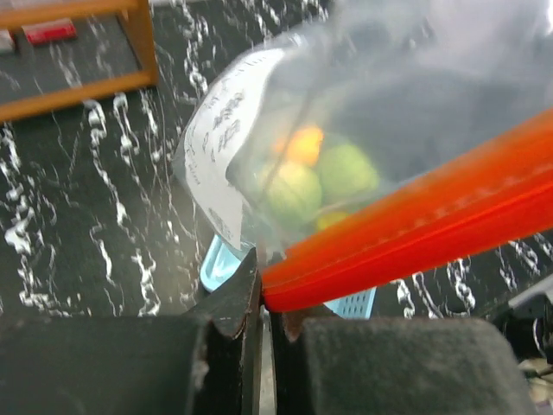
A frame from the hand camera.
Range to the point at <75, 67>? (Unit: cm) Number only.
51.8
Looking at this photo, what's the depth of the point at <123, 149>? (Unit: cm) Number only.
49.4
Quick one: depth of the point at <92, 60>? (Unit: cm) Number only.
52.8
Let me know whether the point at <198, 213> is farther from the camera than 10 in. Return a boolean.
True
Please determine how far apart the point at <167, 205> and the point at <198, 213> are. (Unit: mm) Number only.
45
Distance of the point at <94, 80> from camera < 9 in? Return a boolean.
False
